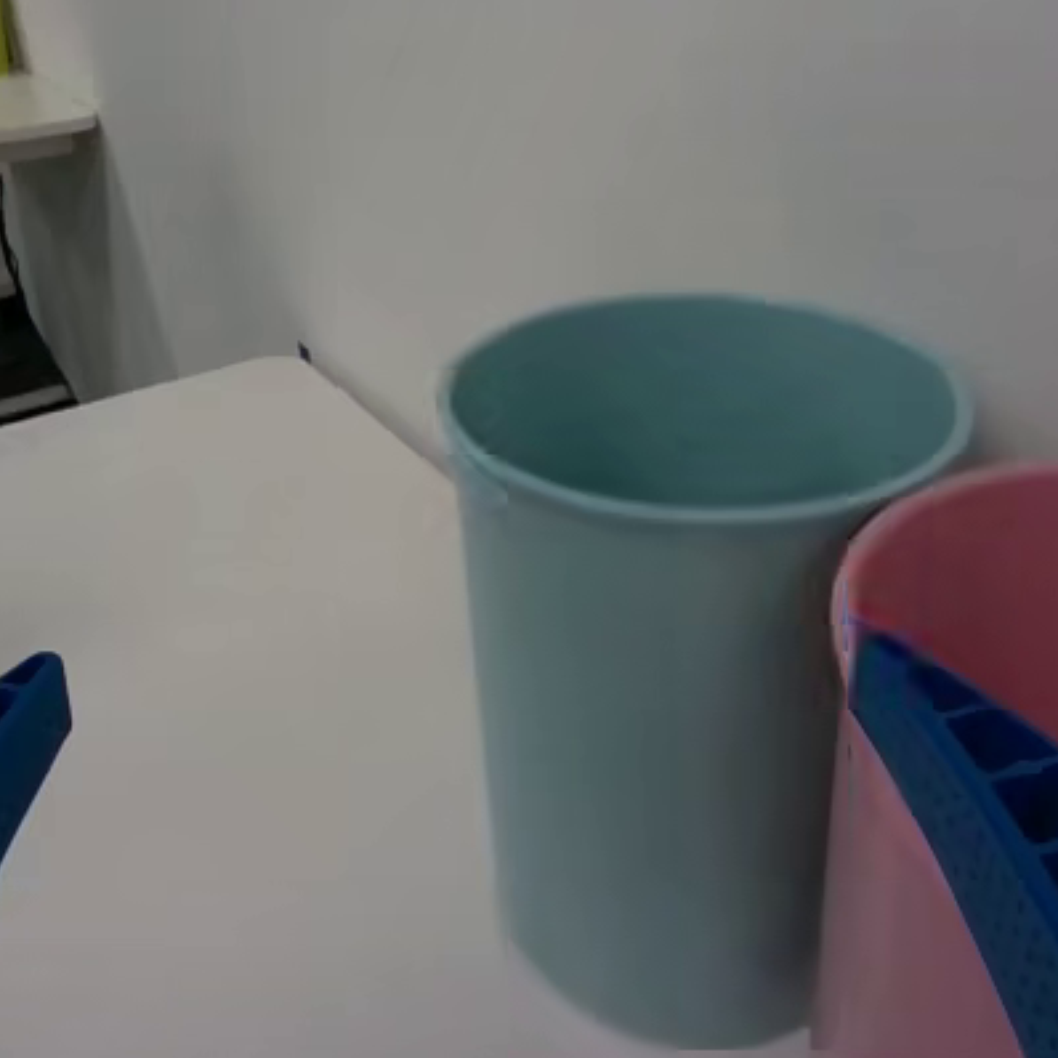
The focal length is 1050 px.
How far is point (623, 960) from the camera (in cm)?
35.0
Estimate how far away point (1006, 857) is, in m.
0.095
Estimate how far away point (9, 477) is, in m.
0.768
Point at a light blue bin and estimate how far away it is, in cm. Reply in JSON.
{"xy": [652, 548], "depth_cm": 27.1}
